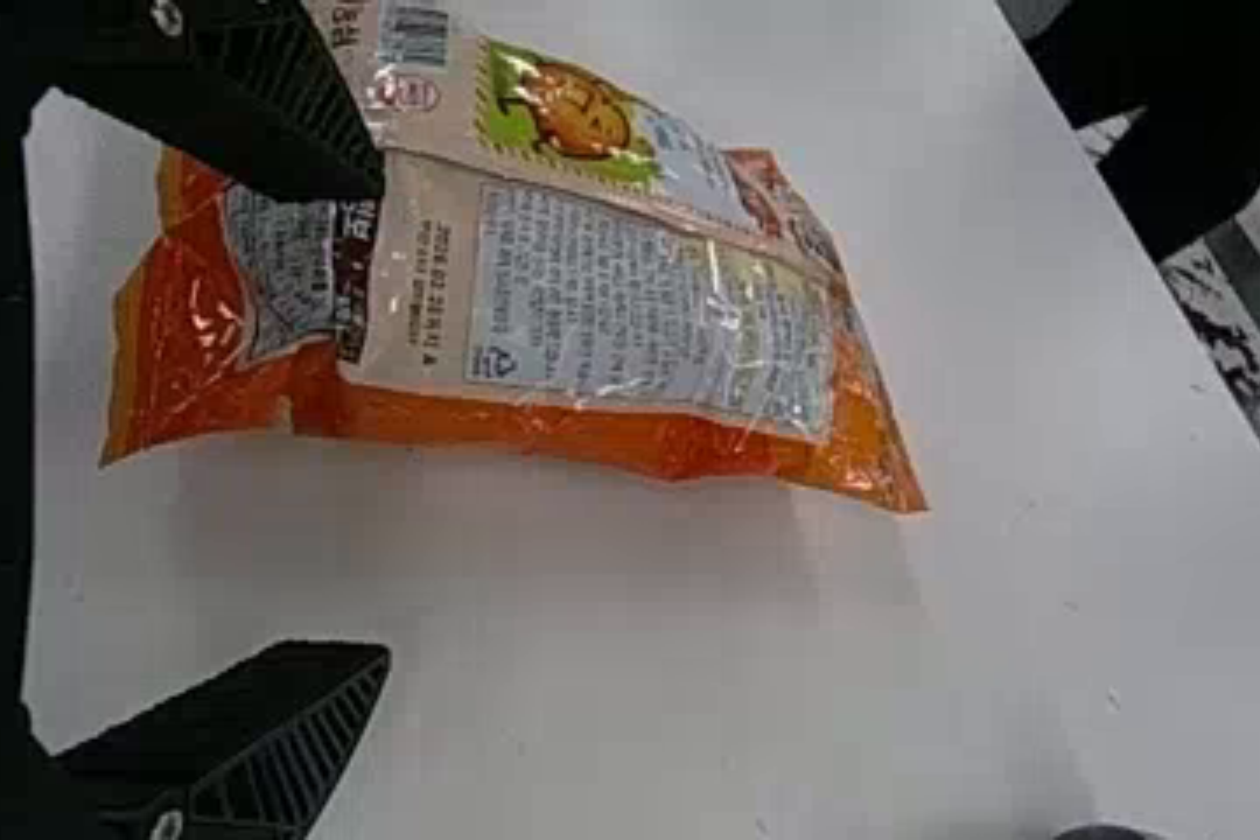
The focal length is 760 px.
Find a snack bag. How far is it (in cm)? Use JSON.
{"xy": [579, 306], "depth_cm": 19.8}
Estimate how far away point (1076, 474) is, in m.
0.348
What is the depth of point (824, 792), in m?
0.224
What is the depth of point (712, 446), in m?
0.219
